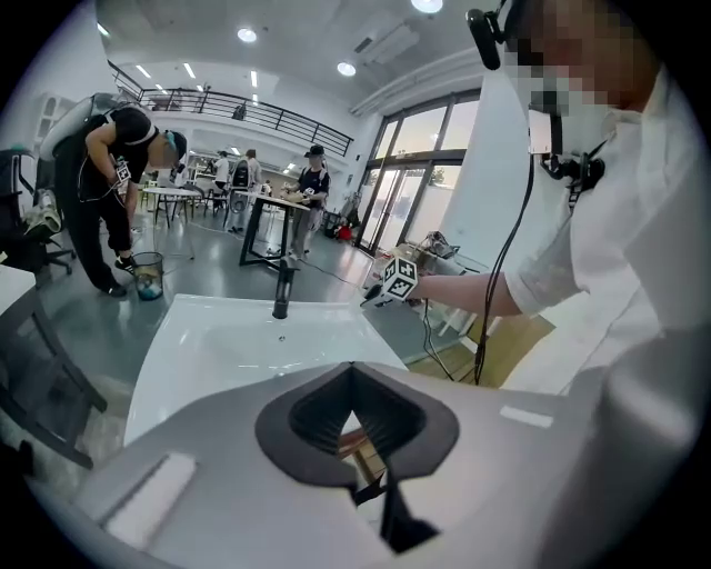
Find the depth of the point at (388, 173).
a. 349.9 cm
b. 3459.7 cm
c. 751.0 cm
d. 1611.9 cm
a. 349.9 cm
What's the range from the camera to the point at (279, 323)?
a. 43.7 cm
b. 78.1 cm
a. 43.7 cm
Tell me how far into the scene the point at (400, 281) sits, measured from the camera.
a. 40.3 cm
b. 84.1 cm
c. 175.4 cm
a. 40.3 cm
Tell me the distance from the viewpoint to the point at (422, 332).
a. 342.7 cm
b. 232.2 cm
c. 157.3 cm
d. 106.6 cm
c. 157.3 cm
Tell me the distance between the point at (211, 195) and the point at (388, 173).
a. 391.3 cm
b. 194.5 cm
a. 391.3 cm
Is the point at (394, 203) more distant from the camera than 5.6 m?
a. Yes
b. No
b. No
